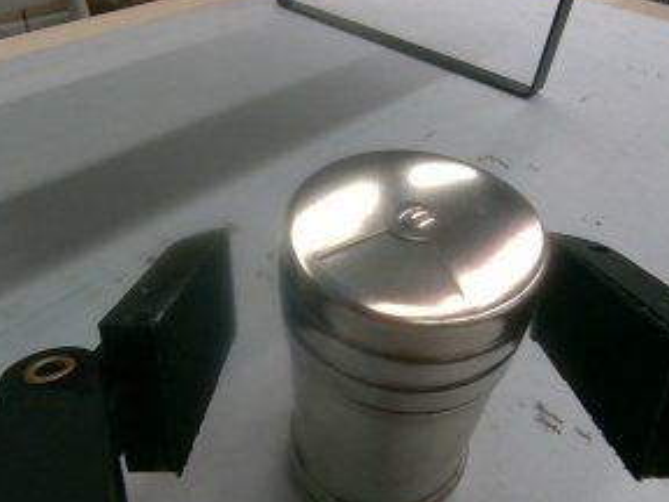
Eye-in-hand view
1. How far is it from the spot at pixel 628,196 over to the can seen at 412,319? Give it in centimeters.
19.6 cm
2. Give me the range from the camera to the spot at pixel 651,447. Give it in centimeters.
7.1 cm
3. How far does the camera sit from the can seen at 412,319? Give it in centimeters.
6.4 cm
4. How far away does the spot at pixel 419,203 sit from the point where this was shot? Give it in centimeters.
7.9 cm
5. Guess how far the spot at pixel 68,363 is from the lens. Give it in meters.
0.069 m
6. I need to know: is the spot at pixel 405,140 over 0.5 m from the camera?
no
